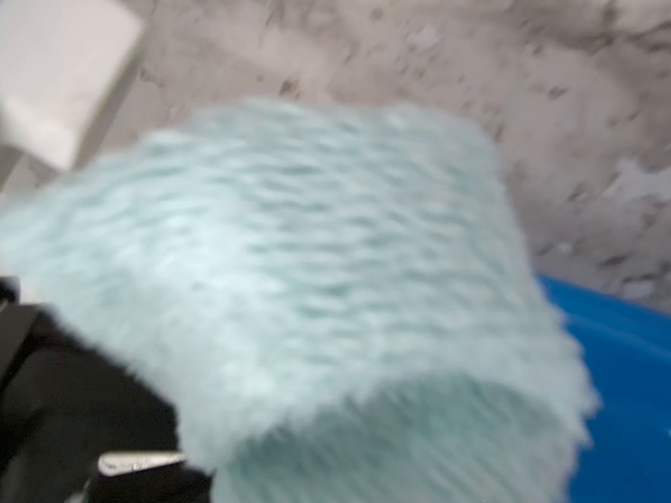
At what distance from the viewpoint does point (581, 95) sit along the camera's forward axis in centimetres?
10.8

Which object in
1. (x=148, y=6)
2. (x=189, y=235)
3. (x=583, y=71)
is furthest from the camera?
(x=148, y=6)

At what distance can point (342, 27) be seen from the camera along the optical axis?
0.118m

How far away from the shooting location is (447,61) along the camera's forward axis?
0.113m

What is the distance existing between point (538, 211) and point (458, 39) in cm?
5.0

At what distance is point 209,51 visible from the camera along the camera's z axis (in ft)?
0.422

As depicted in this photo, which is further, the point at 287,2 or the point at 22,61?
the point at 287,2

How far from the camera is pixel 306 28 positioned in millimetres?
120

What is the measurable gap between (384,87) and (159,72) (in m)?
0.084

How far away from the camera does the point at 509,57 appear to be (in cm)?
10.9

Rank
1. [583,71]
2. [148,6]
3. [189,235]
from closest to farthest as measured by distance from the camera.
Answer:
[189,235] < [583,71] < [148,6]

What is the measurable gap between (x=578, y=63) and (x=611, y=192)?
0.032 metres

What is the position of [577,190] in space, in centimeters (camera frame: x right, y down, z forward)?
(6.3, -1.6, 11.2)

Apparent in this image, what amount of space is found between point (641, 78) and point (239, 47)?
112mm

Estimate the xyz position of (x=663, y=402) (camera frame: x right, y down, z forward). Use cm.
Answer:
(8.2, 3.6, 11.3)

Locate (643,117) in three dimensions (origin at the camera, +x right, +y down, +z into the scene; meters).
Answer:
(0.075, -0.031, 0.106)

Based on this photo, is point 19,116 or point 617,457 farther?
point 617,457

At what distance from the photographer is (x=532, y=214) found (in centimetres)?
11.5

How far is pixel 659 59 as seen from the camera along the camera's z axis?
103mm

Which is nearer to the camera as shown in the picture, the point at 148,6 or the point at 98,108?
the point at 98,108

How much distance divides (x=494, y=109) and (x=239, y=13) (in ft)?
0.283

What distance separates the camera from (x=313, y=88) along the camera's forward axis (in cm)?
12.3
